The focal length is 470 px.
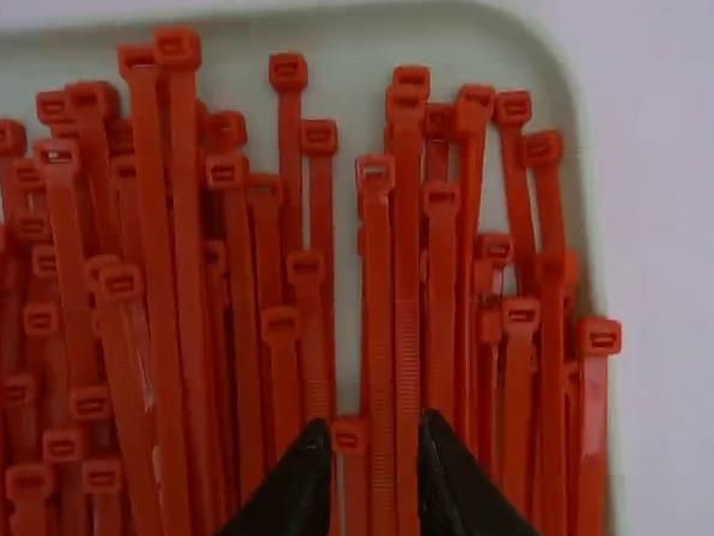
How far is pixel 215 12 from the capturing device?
11.7 cm

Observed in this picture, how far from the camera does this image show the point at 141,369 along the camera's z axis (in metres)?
0.11

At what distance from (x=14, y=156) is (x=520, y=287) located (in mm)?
134

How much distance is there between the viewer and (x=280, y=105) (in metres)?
0.12

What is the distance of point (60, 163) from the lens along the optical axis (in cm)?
11.1

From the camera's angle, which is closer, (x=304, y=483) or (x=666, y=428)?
(x=304, y=483)

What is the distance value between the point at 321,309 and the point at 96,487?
0.220ft

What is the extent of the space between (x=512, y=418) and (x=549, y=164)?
0.07 meters

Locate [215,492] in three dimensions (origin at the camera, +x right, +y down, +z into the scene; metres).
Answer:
(-0.033, 0.053, 0.111)

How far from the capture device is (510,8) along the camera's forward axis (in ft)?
0.38

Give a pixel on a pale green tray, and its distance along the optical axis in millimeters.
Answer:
(508, 24), 117 millimeters

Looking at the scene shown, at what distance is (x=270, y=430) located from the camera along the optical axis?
117 millimetres

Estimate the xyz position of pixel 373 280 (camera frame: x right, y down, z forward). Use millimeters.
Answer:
(4, 3, 115)

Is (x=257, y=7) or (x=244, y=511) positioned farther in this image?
(x=257, y=7)

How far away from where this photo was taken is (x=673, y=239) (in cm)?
12.3

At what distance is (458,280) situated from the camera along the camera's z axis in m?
0.11

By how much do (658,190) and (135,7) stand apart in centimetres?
14.9
